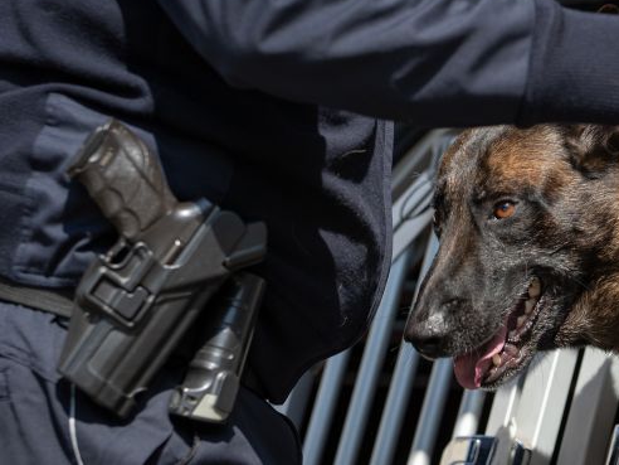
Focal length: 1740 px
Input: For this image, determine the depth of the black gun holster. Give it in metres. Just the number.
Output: 1.40
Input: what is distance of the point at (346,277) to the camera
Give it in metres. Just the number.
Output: 1.59
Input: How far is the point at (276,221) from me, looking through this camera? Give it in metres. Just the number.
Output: 1.51
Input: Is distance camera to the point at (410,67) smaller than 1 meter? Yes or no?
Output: no
